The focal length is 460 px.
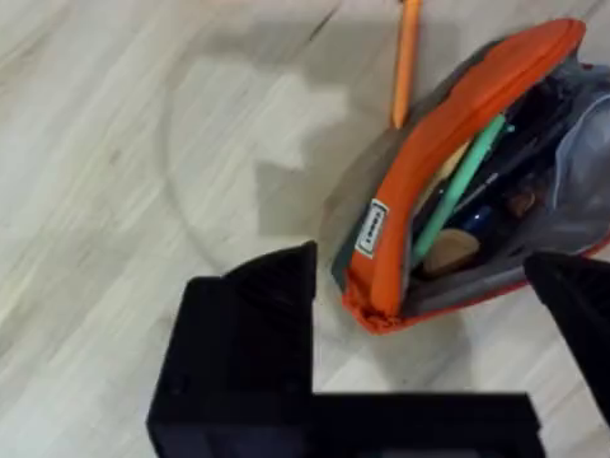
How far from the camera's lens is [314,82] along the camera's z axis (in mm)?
326

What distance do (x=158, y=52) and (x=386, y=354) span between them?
283 millimetres

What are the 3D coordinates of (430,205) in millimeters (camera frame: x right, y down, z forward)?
(83, -15, 303)

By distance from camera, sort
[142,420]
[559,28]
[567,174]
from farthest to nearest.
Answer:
[142,420]
[567,174]
[559,28]

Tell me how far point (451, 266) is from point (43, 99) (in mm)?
308

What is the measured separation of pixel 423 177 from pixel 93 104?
0.774ft

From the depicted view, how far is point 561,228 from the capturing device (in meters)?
0.274

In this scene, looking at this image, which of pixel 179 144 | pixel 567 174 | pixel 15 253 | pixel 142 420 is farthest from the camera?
pixel 142 420

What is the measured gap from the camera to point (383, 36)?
1.044 feet

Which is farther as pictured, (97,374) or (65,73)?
(97,374)

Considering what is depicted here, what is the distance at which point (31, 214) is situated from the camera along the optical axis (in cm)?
35.4

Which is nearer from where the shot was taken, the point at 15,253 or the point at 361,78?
the point at 361,78

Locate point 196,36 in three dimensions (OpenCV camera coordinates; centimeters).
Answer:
(-7.4, -13.2, 32.2)

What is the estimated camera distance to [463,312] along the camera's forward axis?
0.362 metres

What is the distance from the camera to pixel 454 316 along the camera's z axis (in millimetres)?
362

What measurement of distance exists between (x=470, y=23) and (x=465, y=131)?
4.16 inches

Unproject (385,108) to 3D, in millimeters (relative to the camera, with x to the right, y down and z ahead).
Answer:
(58, -85, 329)

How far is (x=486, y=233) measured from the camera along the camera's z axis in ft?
1.026

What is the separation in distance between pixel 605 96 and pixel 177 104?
0.275 m

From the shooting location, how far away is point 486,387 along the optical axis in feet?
1.231

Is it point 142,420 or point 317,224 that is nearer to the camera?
point 317,224

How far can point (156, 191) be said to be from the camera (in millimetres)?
347

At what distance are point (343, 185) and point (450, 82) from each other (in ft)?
0.340
